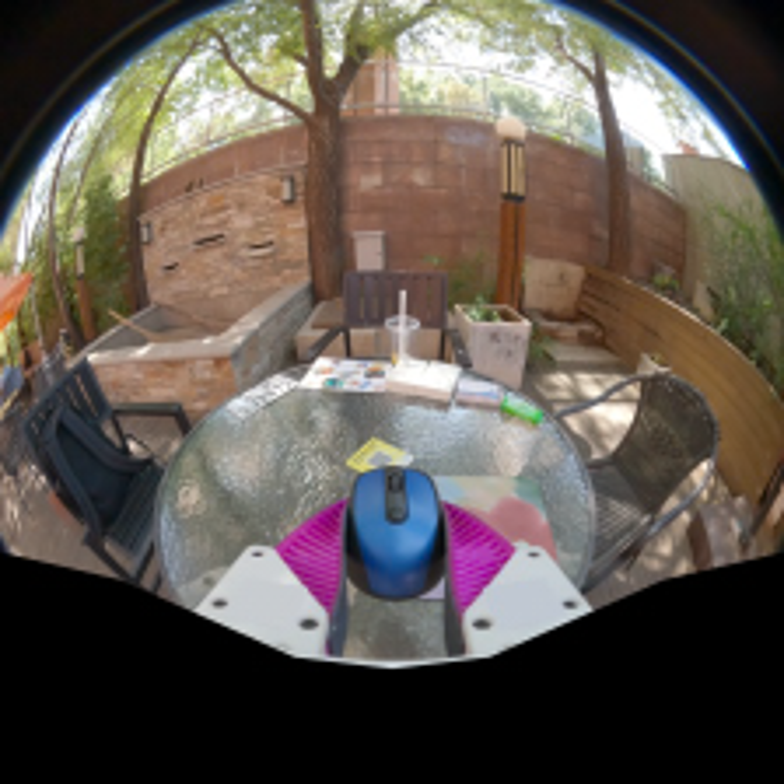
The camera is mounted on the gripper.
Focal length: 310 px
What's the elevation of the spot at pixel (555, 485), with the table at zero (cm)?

0

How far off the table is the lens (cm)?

37

